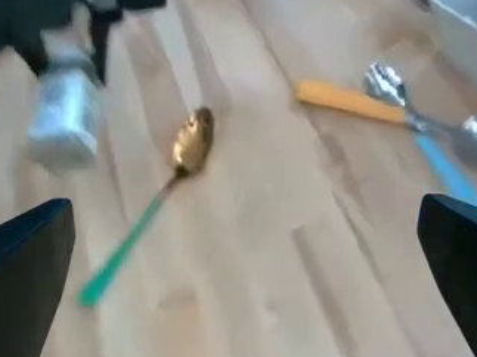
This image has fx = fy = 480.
Query: What's the distance from the claw tips to the spoon located at (x=197, y=132)?
Result: Roughly 31.7 centimetres.
